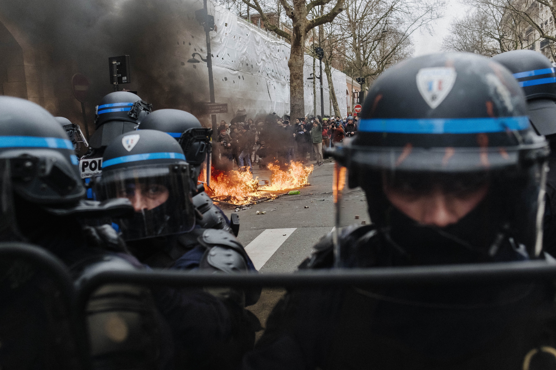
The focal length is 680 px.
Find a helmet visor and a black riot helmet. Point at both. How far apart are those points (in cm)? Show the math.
Helmet visor: pixel (441, 213), depth ≈ 100.8 cm
Black riot helmet: pixel (447, 161), depth ≈ 99.7 cm
Offset in the image plane ≈ 7.9 cm
Depth offset = 100.8 - 99.7 = 1.1 cm
Total distance = sqrt(offset in the image plane^2 + depth offset^2) = sqrt(7.9^2 + 1.1^2) = 8.0 cm
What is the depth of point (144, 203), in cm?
133.7
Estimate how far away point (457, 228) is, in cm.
100.6
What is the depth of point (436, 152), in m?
1.00
